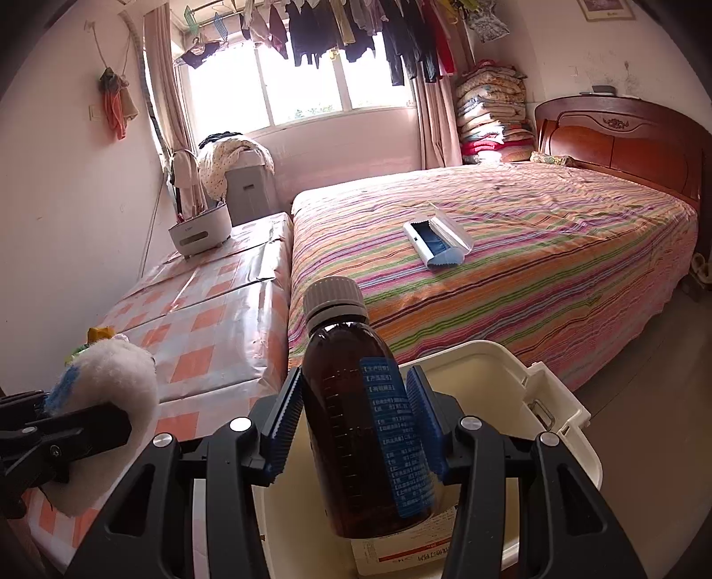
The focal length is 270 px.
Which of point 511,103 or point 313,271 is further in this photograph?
point 511,103

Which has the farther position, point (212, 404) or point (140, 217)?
point (140, 217)

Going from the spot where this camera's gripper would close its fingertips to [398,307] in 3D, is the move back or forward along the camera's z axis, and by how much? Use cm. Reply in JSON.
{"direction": "forward", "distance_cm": 17.7}

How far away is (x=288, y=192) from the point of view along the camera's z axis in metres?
2.519

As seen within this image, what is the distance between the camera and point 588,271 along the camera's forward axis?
13.51 inches

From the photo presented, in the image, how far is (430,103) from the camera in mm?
2132

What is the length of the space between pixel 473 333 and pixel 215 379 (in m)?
0.301

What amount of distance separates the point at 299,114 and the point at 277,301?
2.639 metres

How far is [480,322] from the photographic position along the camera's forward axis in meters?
0.314

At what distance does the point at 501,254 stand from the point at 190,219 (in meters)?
0.825

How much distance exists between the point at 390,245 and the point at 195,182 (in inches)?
63.35

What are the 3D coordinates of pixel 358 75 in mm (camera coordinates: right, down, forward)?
(29, -2346, 2109)

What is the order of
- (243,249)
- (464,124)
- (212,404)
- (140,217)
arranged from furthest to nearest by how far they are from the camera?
(464,124) > (140,217) > (243,249) > (212,404)

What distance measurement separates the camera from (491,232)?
425 millimetres

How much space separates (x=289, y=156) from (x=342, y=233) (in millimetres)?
2286

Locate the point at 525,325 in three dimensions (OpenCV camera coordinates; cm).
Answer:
(24.5, 3.2, 34.1)

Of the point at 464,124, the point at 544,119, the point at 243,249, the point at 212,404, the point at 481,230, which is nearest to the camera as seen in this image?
the point at 212,404

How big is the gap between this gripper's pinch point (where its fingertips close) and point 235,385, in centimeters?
17.0

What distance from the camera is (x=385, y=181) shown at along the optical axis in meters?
1.186

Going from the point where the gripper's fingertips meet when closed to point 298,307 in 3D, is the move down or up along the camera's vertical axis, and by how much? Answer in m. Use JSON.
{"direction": "up", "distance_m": 0.030}

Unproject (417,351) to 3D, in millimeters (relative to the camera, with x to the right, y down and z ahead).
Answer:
(70, 55, 305)

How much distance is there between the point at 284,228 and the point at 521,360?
0.728 m

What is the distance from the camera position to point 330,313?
0.396 feet

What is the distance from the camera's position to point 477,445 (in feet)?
0.213

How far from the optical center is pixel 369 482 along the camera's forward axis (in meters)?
0.078

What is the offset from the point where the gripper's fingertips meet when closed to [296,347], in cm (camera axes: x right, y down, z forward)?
(-7.5, 1.8, 20.5)

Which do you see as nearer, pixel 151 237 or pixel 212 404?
pixel 212 404
